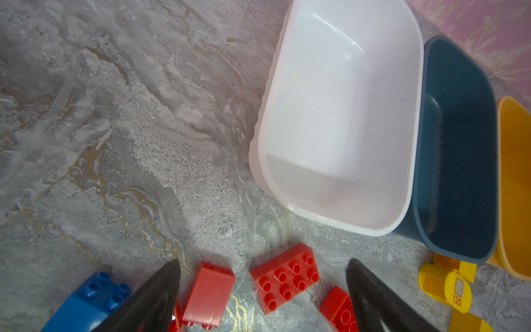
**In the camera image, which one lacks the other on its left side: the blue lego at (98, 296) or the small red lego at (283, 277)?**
the blue lego

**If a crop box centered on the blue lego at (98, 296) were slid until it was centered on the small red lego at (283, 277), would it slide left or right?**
right

